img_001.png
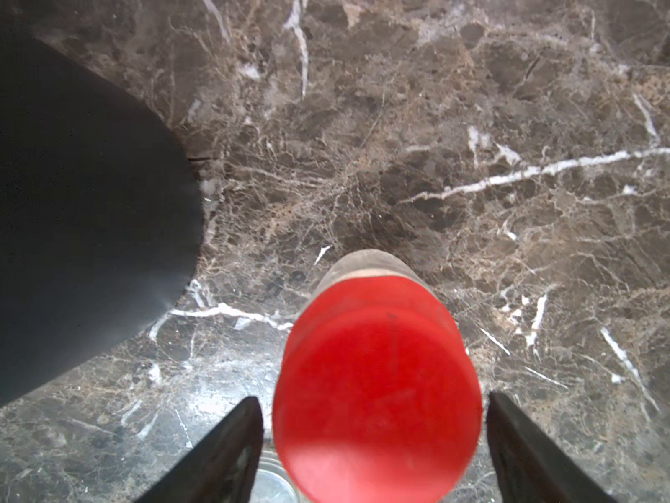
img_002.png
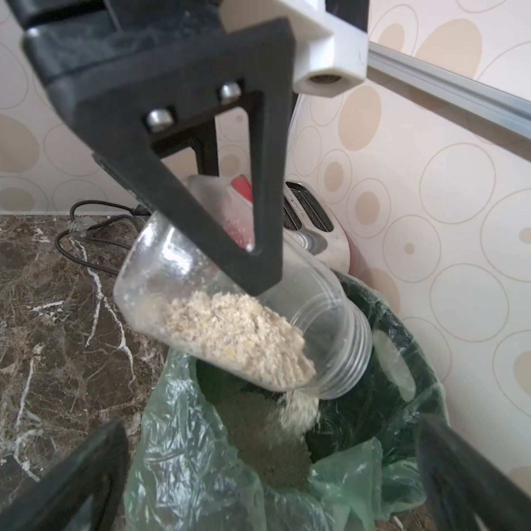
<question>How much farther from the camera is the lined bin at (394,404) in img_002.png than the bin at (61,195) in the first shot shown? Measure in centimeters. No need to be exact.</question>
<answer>16</answer>
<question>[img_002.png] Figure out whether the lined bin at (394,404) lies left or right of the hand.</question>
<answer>right</answer>
